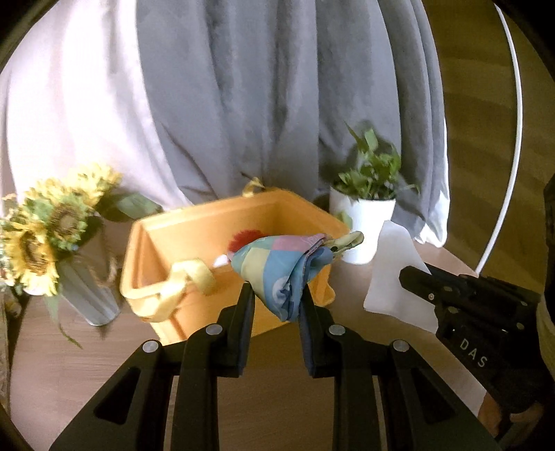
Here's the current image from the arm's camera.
The camera's distance to the orange bin @ (167, 239) is greater than its distance to the bunched patchwork cloth @ (281, 267) by 227 millimetres.
The depth of the spot at (294, 276) is 106 millimetres.
The distance between the lens and the spot at (347, 257) is 436 millimetres.
